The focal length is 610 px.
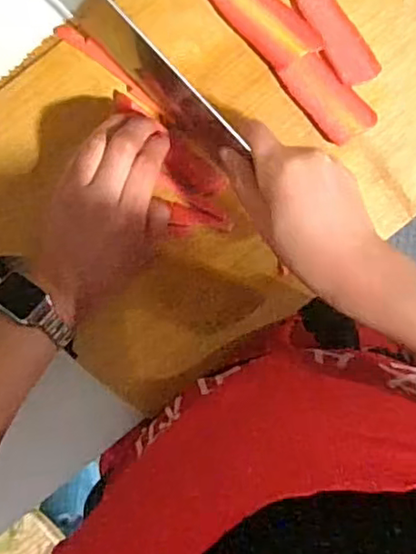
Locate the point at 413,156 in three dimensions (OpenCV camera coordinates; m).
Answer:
(0.165, -0.096, 0.482)

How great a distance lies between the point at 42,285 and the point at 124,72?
0.168 m

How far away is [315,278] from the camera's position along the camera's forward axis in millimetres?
361

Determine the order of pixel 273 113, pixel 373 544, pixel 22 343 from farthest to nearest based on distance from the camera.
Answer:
pixel 273 113 → pixel 22 343 → pixel 373 544

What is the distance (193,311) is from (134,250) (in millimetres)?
93

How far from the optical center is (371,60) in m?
0.457

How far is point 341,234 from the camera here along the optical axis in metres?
0.354

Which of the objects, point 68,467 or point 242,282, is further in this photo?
point 68,467

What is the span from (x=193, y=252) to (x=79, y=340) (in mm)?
112

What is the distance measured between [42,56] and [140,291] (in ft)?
0.627

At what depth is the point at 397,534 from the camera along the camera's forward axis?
33.5 cm

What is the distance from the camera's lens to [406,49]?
46.5cm

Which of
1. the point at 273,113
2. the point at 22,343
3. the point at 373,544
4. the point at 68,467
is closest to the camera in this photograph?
the point at 373,544

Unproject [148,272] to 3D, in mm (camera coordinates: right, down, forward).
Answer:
(-46, -3, 477)

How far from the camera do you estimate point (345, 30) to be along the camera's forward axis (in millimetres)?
452

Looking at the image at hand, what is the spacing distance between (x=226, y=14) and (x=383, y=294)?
0.786ft

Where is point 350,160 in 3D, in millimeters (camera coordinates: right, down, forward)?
(113, -92, 477)

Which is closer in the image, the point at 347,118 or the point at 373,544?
the point at 373,544

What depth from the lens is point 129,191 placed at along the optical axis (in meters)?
0.403

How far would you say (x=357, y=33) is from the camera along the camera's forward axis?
17.98 inches

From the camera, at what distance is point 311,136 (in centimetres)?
46.9

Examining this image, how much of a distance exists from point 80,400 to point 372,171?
32.7cm

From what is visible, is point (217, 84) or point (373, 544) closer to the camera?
point (373, 544)
